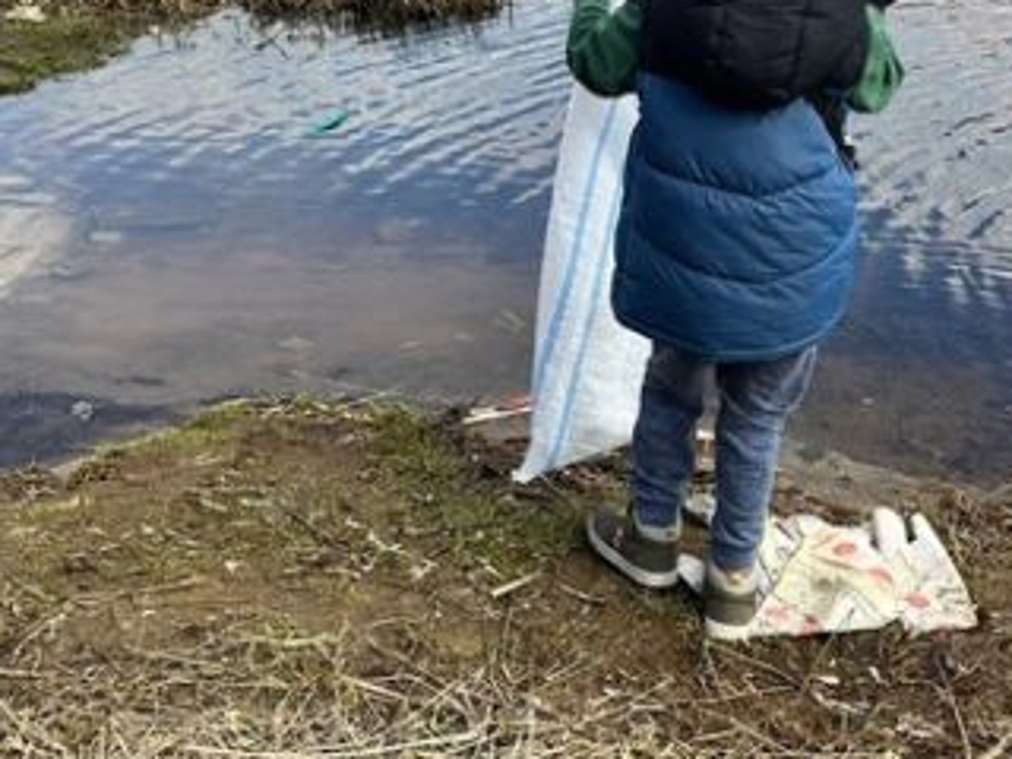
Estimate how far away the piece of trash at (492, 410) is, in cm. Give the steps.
Edges: (462, 418), (532, 405)
Real size: about 23.4 cm
Size in pixels = sqrt((532 - 462)^2 + (418 - 405)^2) = 71 px
Focal length: about 1380 px
Depth = focal length * real size / size in pixels = 1380 * 23.4 / 71 = 454.8 cm
